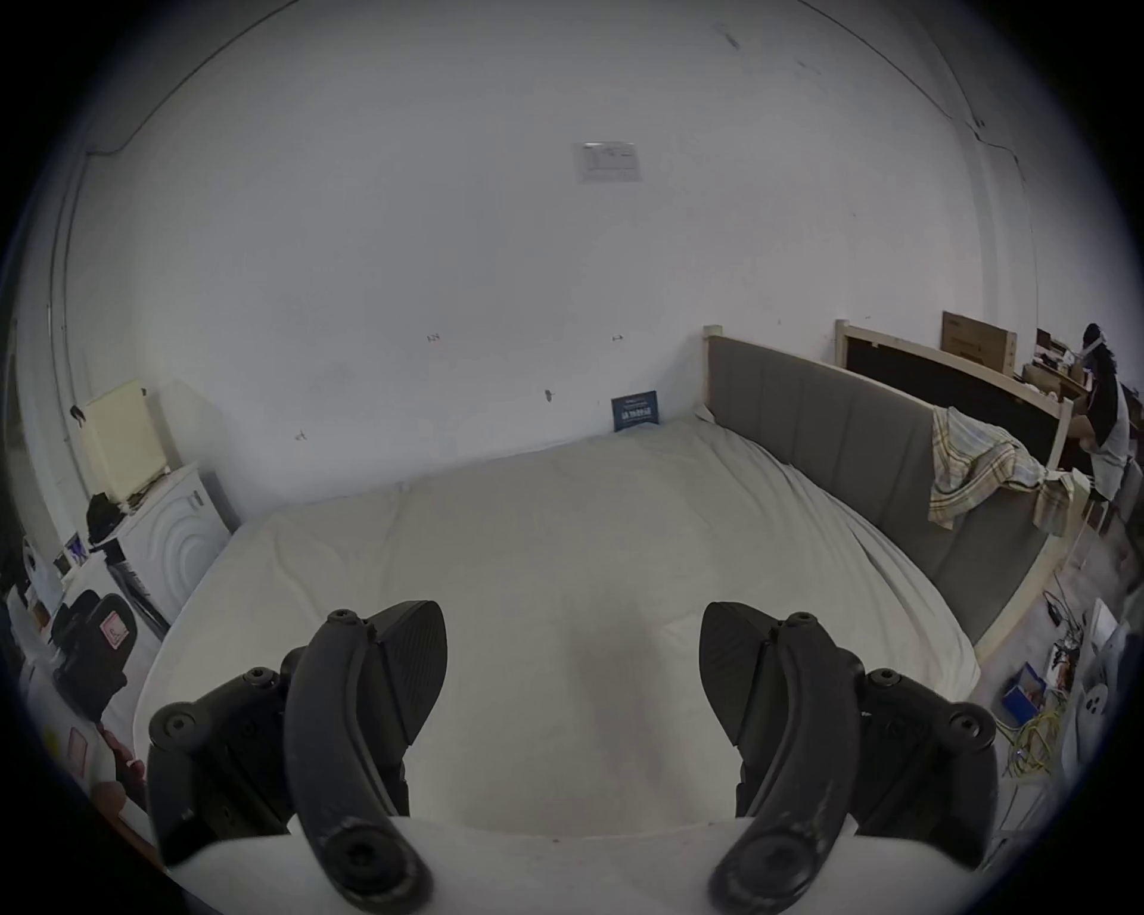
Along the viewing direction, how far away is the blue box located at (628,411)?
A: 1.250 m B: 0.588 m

A

